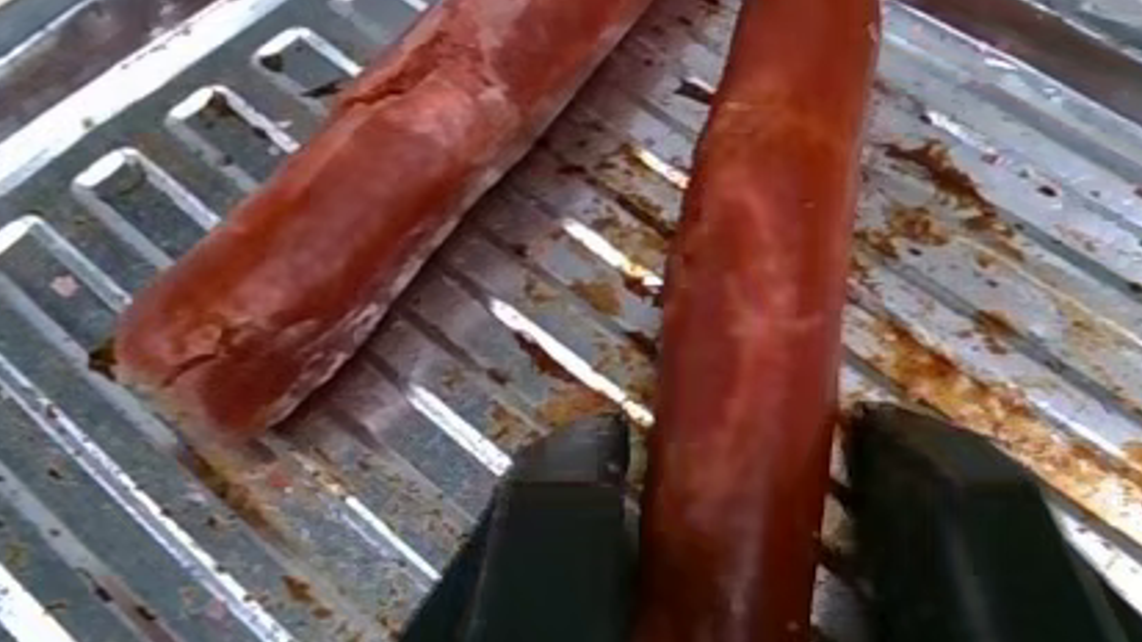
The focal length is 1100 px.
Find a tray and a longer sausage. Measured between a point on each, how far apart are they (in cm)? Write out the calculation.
Tray: at (73, 161), depth ≈ 12.4 cm
Longer sausage: at (418, 123), depth ≈ 10.7 cm
Offset across the image ≈ 4.4 cm
Depth offset = 12.4 - 10.7 = 1.7 cm
Total distance = sqrt(offset across the image^2 + depth offset^2) = sqrt(4.4^2 + 1.7^2) = 4.7 cm
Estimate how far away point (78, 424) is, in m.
0.11
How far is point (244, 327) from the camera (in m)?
0.10
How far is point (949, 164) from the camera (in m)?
0.13
